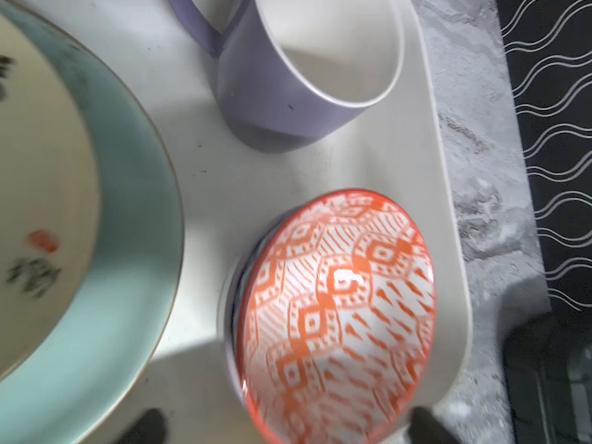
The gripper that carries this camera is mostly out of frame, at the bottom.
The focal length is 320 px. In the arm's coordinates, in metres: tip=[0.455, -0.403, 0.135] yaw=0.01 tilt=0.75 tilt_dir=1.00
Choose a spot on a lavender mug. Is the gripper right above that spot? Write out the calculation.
Lavender mug: at (344, 37)
Going straight down, the gripper lands at: (235, 387)
Offset right in the picture ≈ 0.069 m
Offset up in the picture ≈ 0.185 m
Picture right, in the arm's axes = (cos(yaw), sin(yaw)) = (cos(0.01), sin(0.01)) = (1.000, 0.010)
Picture up, in the arm's axes = (-sin(yaw), cos(yaw)) = (-0.010, 1.000)
Move = offset right * picture right + offset up * picture up = 0.069 * (1.000, 0.010) + 0.185 * (-0.010, 1.000) = (0.067, 0.186) m
Target = tip + move = (0.455, -0.403) + (0.067, 0.186) = (0.522, -0.217) m
Length of the move = sqrt(0.067^2 + 0.186^2) = 0.198 m
Lined up (within 0.02 m)? 0.198 >= 0.02, so no
